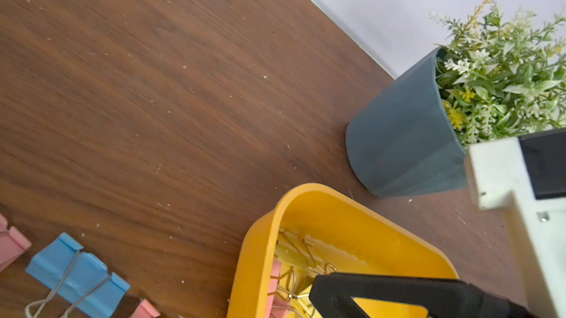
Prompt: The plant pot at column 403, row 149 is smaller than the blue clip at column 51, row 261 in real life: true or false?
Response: false

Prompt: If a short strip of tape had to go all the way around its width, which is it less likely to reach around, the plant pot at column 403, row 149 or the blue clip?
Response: the plant pot

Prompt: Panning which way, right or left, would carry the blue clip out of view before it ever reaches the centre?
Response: right

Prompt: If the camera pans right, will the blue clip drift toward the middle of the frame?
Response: no

